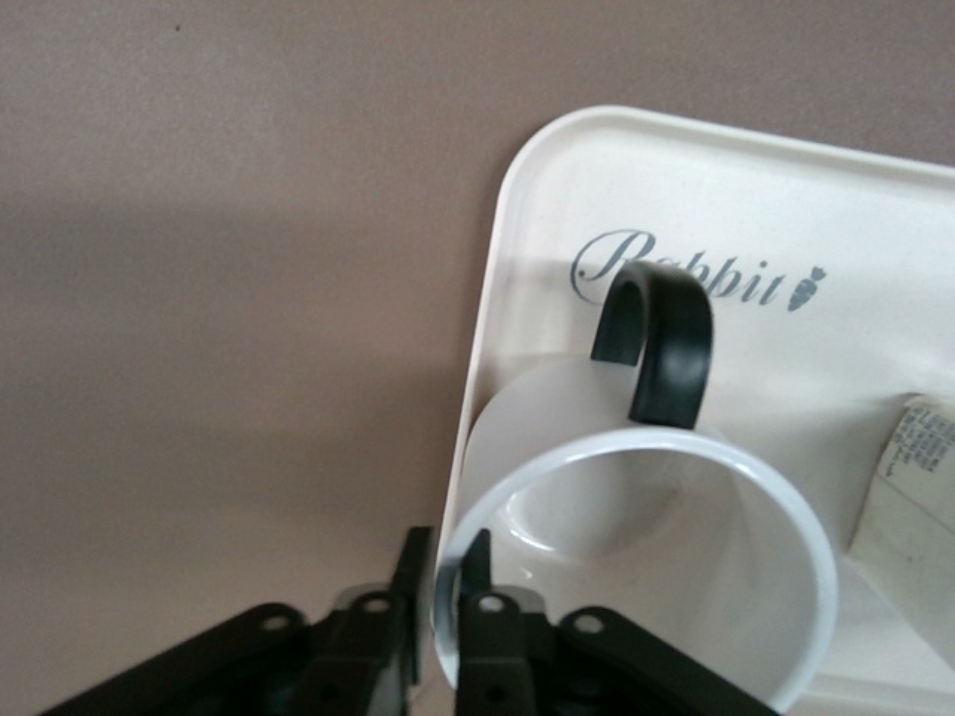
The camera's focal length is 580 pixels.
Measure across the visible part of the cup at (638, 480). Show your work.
True size: about 8.0 cm
Edge pixels: (463, 466), (798, 493)
Size in the image = sqrt((798 - 463)^2 + (493 - 466)^2) = 336 px
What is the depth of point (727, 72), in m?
0.183
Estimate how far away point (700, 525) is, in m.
0.199
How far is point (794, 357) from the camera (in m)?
0.205
